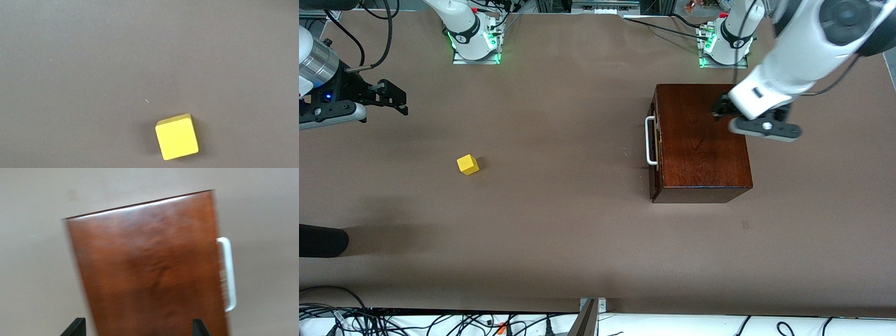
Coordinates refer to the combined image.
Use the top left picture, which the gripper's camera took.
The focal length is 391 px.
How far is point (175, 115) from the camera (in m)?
0.572
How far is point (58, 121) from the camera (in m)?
0.576
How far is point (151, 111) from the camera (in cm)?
57.2
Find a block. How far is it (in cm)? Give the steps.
Position in the image: (176, 138)
Endpoints: (171, 116), (182, 157)
Span in the image = √((182 − 171)² + (157 − 116)²) = 42 px
Physical span ≈ 5.8 cm
Depth = focal length × physical span ÷ span in the image = 391 × 5.8 ÷ 42 = 54.0 cm
